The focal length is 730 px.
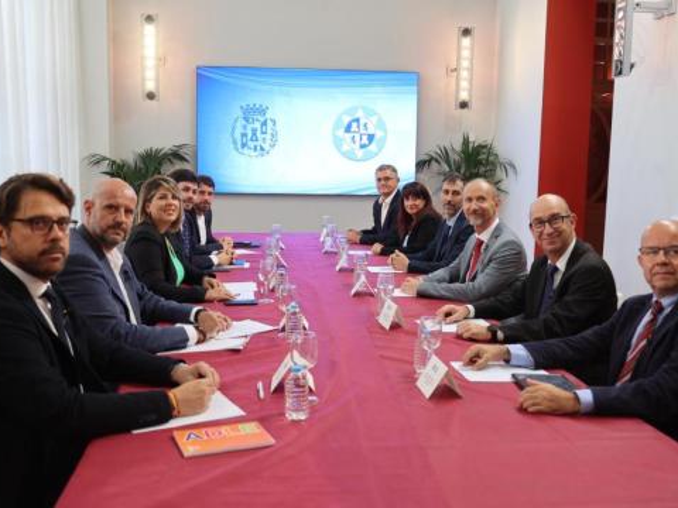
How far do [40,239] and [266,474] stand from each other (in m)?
0.85

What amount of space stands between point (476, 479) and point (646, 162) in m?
4.51

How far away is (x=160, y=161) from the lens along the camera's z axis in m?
8.38

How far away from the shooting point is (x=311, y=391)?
6.90 feet

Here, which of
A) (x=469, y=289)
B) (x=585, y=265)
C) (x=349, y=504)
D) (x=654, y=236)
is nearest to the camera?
(x=349, y=504)

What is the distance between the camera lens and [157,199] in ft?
12.6

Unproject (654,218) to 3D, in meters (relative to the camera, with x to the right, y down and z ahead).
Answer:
(2.29, -0.26, 5.28)

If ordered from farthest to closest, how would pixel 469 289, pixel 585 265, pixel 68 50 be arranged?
pixel 68 50, pixel 469 289, pixel 585 265

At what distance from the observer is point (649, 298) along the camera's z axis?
97.7 inches

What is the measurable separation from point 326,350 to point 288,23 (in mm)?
6760

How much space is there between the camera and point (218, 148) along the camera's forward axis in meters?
8.63

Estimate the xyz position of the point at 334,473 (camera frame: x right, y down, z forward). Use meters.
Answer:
(-0.01, 0.47, 1.56)

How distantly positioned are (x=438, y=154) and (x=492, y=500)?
779 centimetres

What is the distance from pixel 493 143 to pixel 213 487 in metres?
8.11

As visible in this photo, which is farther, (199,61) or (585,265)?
(199,61)

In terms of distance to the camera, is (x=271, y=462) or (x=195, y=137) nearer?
(x=271, y=462)

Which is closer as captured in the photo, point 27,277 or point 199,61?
point 27,277

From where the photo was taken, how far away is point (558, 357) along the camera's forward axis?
2.53 metres

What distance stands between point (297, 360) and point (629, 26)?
13.5 ft

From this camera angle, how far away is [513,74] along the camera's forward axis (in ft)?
27.7

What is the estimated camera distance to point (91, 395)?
1.78m

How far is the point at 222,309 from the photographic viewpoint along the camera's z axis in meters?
3.41

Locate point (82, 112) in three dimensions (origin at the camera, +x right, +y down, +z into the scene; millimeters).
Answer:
(-2837, -1571, 8068)
